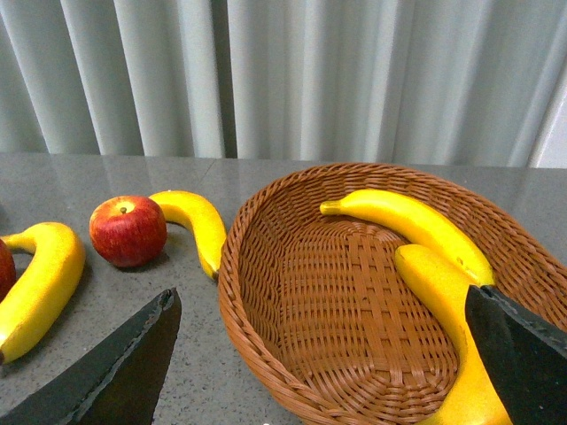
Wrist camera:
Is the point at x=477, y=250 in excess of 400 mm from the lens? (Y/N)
N

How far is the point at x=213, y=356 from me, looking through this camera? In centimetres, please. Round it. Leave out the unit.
27

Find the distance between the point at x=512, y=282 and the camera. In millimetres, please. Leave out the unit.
289

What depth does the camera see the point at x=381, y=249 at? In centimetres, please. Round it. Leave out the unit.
37

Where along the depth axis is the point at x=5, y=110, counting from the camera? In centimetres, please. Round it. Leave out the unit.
64

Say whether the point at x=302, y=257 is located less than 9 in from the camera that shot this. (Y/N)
N

